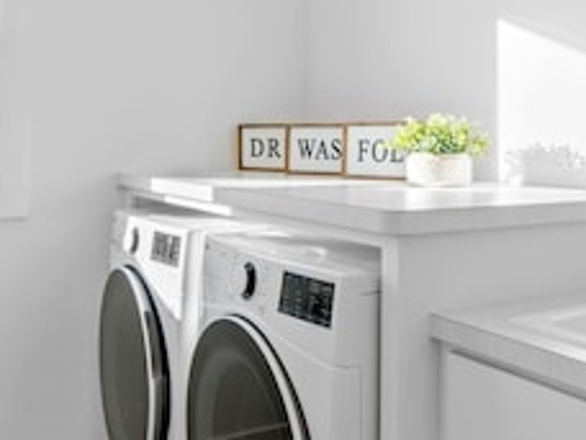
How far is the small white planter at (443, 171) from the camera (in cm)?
211.1
